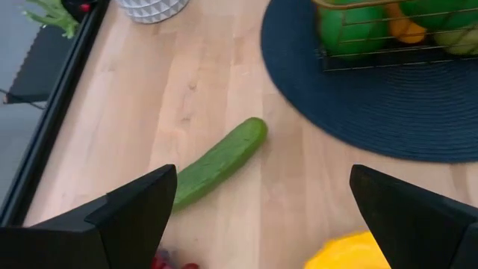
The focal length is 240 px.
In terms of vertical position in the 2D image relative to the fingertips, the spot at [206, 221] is further down.
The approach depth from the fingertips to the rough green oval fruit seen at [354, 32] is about 15.8 cm.
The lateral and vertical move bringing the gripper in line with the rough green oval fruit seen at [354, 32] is 10.0 cm right and 7.1 cm up.
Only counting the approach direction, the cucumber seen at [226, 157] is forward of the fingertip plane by 13.1 cm.
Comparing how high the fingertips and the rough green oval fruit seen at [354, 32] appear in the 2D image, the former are lower.
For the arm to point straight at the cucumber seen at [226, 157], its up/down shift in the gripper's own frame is 5.0 cm down.
